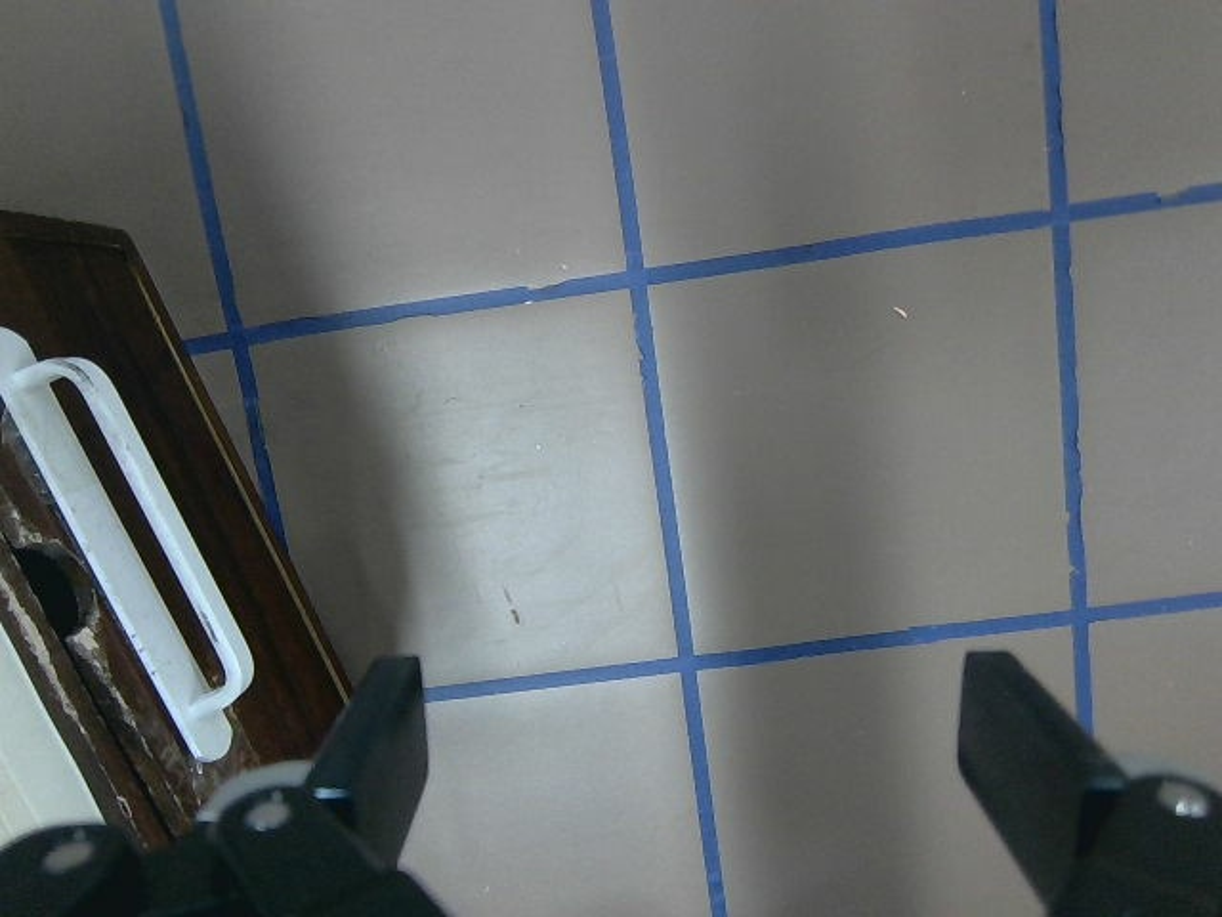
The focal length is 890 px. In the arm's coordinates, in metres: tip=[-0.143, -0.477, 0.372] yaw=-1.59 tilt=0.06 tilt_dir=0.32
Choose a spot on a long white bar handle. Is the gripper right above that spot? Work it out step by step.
Long white bar handle: at (197, 705)
Spot straight below the gripper: (672, 424)
Error right in the image ≈ -0.203 m
Error up in the image ≈ -0.098 m
Image right, in the arm's axes = (cos(yaw), sin(yaw)) = (cos(-1.59), sin(-1.59)) = (-0.019, -1.000)
Image up, in the arm's axes = (-sin(yaw), cos(yaw)) = (1.000, -0.019)
Move = error right × image right + error up × image up = -0.203 × (-0.019, -1.000) + (-0.098) × (1.000, -0.019) = (-0.094, 0.205) m
Target = tip + move = (-0.143, -0.477) + (-0.094, 0.205) = (-0.237, -0.272) m
Length of the move = √((-0.094)² + 0.205²) = 0.226 m
Lined up (within 0.02 m)? 0.226 ≥ 0.02, so no
